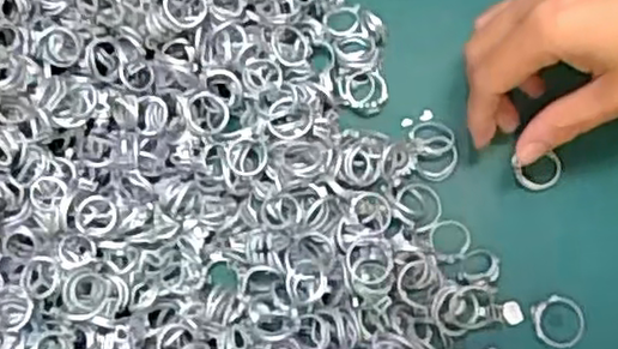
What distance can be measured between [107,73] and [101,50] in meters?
0.012

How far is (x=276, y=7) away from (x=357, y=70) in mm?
57

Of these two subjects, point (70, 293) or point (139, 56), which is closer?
point (70, 293)

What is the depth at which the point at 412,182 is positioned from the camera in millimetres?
387

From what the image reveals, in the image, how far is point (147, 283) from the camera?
0.384 metres

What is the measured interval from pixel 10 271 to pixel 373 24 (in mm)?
220

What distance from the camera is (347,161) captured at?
38.6 centimetres

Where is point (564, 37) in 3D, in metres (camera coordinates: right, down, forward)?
(0.098, -0.052, 0.304)

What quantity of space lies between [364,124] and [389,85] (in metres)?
0.024

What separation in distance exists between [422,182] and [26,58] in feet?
0.667

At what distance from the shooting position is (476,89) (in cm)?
34.3

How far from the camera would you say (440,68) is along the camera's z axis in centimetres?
40.4

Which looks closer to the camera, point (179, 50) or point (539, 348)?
point (539, 348)

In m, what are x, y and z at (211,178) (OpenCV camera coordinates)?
(-0.049, 0.002, 0.401)

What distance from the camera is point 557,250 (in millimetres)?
366

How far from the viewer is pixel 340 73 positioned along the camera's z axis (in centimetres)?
40.9

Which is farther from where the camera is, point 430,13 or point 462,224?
point 430,13

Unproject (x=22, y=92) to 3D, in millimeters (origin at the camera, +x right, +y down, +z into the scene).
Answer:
(-139, -39, 386)

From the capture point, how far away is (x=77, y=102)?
0.386 metres

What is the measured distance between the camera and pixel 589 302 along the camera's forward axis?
1.161 feet

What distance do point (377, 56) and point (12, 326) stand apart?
218 millimetres
